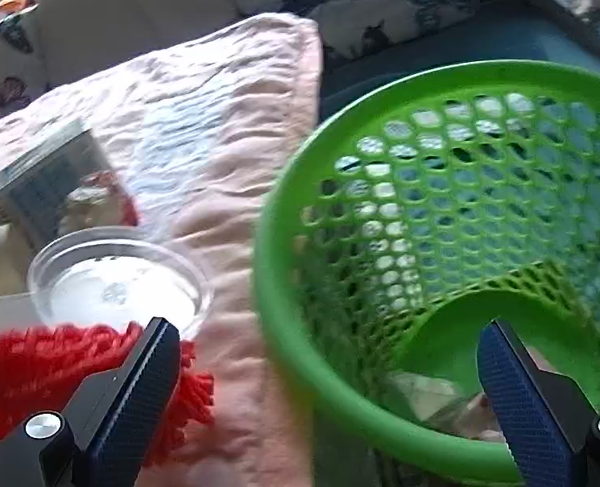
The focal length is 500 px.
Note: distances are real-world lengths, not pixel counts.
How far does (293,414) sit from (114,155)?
1.040ft

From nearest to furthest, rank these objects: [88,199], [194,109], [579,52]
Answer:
[88,199] < [194,109] < [579,52]

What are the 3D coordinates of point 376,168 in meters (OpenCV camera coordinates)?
(0.053, -0.052, 0.340)

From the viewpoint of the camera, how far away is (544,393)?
85mm

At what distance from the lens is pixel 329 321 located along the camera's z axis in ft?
0.97

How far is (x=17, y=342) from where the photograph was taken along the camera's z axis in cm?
14.7

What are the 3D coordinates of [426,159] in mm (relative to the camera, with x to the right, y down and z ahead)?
(94, -62, 357)

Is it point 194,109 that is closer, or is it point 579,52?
point 194,109

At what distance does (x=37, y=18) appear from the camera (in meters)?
1.18

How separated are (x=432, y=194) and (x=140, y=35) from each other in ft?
3.44

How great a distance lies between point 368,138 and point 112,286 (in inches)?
7.71

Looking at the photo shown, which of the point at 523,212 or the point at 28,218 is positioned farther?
the point at 523,212

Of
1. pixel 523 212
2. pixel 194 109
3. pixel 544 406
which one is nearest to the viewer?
pixel 544 406

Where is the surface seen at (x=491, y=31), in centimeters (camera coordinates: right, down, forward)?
(44.9, -49.3, 102.9)

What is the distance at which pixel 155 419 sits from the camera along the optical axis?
4.06 inches

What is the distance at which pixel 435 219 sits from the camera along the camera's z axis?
0.40 metres

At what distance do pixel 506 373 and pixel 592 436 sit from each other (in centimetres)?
3.0

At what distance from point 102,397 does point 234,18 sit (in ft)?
4.01

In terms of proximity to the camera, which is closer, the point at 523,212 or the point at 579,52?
the point at 523,212

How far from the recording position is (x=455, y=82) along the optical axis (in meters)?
0.32

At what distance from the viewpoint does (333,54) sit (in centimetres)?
112.5

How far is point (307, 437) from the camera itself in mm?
196

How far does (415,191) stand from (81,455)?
0.33m
